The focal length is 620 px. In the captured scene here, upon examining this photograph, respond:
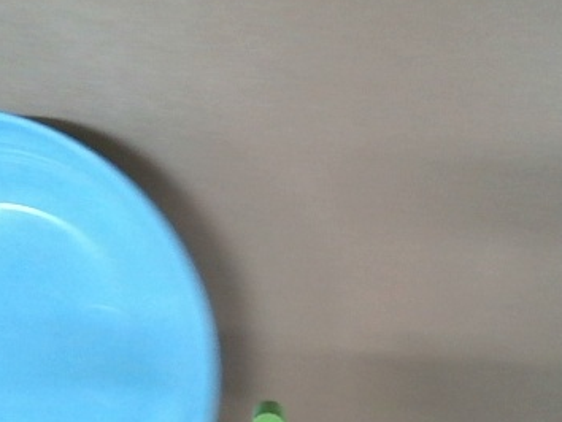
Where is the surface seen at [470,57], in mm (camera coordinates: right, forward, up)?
(69, 229, 55)

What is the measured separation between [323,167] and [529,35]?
87mm

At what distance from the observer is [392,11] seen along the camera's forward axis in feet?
0.757

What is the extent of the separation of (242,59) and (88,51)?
6.3 centimetres

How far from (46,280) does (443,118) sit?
0.176 m

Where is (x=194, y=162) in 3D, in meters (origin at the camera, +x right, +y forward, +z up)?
(-0.035, 0.249, 0.019)

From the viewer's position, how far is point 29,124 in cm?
22.7

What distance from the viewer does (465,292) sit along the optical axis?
240 millimetres

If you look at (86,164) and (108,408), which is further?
(108,408)

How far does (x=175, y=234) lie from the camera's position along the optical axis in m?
0.255

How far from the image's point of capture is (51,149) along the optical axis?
0.241 meters

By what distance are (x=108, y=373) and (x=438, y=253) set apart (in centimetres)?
15.0

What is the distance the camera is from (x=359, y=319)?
24.8 cm

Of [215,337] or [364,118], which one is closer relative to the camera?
[364,118]

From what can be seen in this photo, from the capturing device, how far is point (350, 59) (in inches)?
9.27

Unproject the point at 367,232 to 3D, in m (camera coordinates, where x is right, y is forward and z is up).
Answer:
(0.034, 0.243, -0.009)

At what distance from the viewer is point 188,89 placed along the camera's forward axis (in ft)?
0.807

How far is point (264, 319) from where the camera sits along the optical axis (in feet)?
0.833

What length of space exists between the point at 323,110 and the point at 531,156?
79 mm

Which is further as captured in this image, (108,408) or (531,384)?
(108,408)

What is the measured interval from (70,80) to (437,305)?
173 mm
